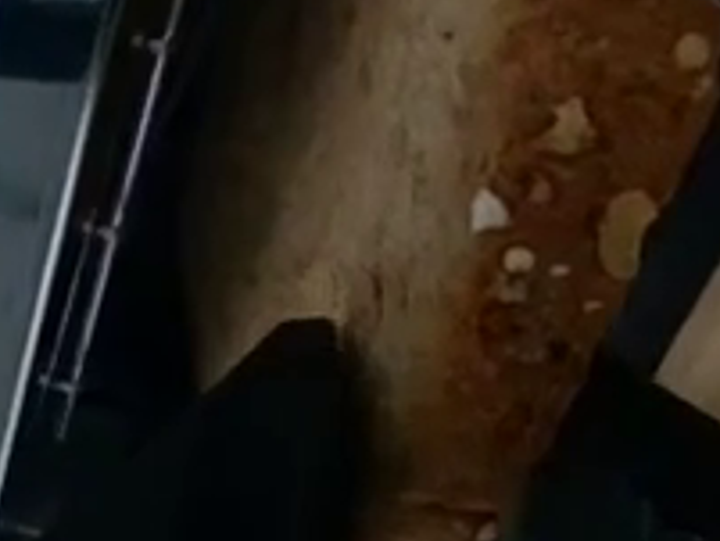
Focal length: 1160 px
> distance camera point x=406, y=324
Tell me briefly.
Its depth is about 9.0 centimeters.
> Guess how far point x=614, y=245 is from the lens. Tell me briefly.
Looks like 8.0 centimeters.
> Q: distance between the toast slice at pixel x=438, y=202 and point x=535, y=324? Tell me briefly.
Just about 1.2 centimeters.
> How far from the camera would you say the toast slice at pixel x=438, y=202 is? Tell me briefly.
8.6 centimeters, roughly.
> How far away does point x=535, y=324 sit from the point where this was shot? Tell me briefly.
Maybe 8.3 centimeters.
